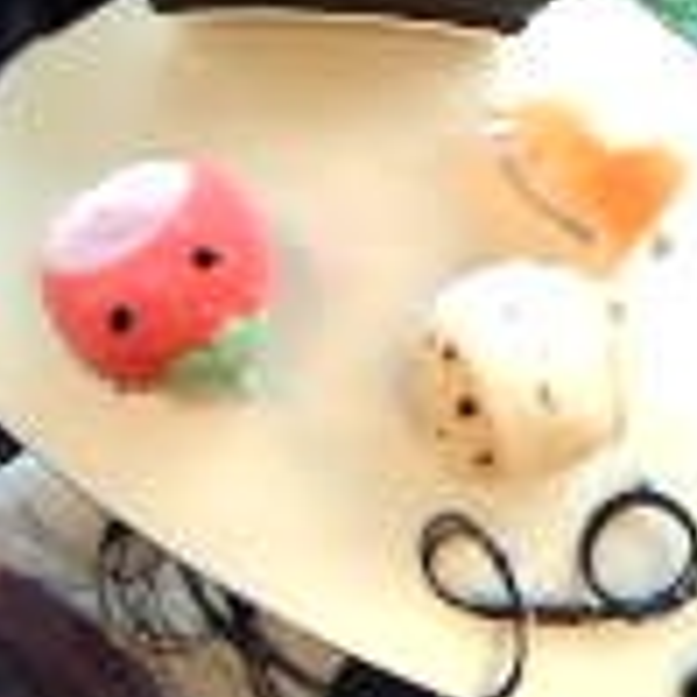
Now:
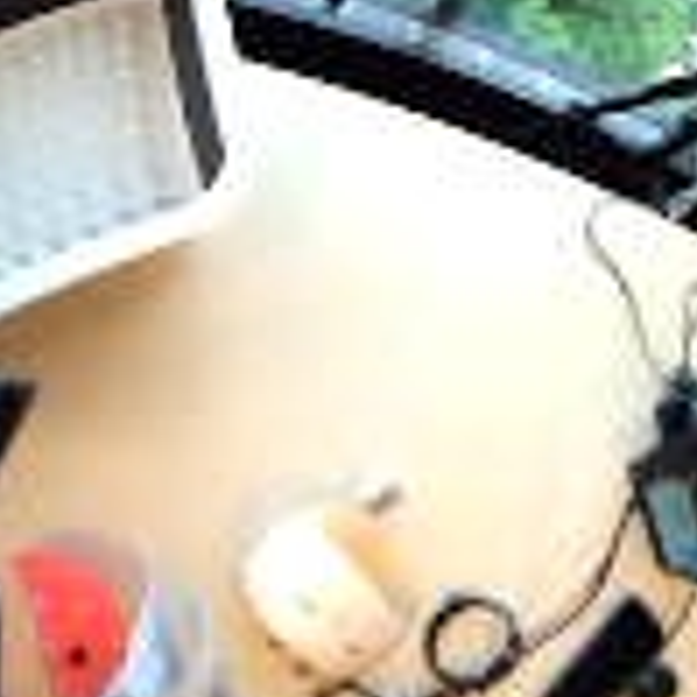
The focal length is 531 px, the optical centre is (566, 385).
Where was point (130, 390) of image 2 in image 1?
[386, 135]
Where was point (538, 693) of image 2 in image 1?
[683, 668]
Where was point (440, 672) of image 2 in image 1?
[590, 576]
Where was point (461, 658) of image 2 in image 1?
[623, 566]
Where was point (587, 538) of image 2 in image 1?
out of view
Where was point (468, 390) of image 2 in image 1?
out of view
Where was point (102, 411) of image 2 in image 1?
[348, 140]
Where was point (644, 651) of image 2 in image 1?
out of view
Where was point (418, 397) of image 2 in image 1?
[661, 265]
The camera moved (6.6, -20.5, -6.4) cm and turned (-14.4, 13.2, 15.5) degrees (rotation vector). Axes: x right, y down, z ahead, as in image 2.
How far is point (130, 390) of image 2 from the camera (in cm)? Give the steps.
Match in image 1: (386, 135)
Lens distortion: too large to triangulate
Depth: about 31.6 cm
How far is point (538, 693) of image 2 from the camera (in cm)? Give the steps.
Match in image 1: (683, 668)
Lens distortion: too large to triangulate
Depth: about 47.1 cm
